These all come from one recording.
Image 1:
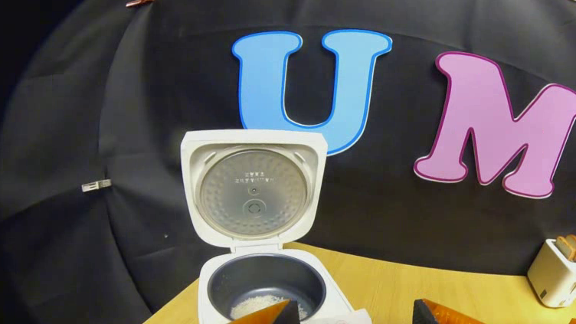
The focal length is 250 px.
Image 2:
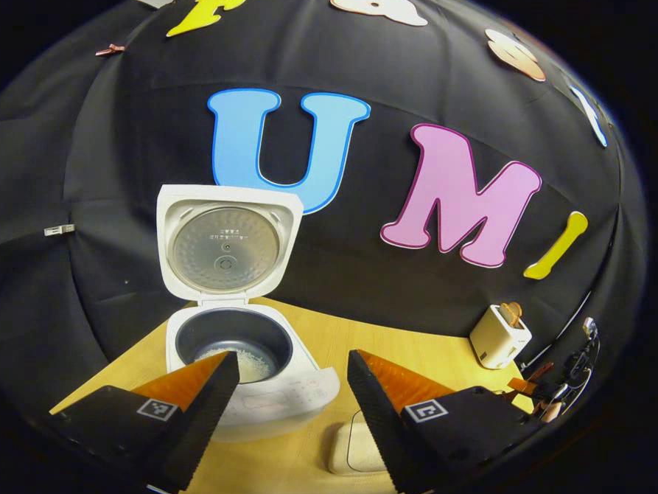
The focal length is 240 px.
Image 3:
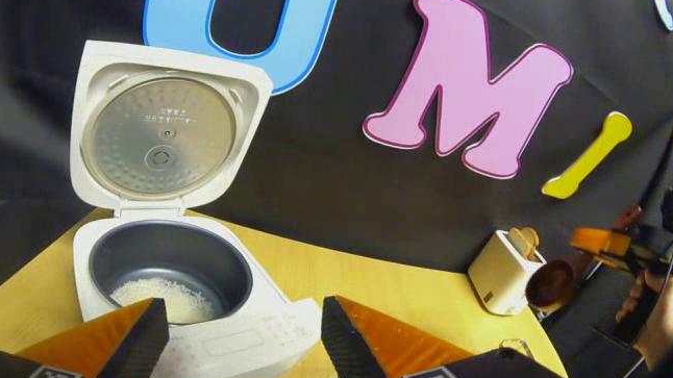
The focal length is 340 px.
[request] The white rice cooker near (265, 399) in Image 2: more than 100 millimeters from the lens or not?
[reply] yes
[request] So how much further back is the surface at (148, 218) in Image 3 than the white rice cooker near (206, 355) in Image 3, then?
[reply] Approximately 177 millimeters.
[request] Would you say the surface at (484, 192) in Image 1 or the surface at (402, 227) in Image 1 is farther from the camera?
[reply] The surface at (402, 227) in Image 1 is the farther one.
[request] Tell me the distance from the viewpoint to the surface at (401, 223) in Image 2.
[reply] Its depth is about 475 millimeters.
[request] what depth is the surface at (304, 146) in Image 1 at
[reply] Roughly 401 millimeters.
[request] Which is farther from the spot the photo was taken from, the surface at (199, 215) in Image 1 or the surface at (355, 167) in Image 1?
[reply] It would be the surface at (355, 167) in Image 1.
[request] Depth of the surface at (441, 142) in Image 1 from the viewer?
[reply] About 392 millimeters from the camera.
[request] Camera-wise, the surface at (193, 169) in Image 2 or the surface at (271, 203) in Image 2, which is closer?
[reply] The surface at (271, 203) in Image 2 is nearer the lens.
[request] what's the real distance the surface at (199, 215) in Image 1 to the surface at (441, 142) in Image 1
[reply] The distance is about 467 millimeters.
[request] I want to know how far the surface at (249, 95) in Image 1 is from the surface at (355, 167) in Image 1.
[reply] 294 millimeters or so.
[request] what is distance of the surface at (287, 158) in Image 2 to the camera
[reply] Approximately 432 millimeters.
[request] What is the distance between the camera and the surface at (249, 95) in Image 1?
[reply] It's 528 millimeters away.
